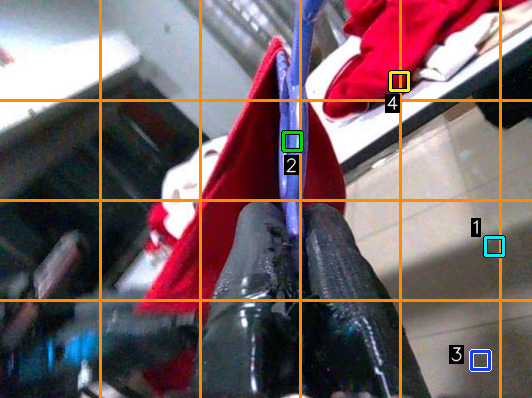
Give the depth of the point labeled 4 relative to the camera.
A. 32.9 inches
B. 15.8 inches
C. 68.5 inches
B

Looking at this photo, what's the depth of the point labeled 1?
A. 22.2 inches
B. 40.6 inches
B

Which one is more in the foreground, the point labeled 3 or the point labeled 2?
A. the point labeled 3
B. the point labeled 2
B

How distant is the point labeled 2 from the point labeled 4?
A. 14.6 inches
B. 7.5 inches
A

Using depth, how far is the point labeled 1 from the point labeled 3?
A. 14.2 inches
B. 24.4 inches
A

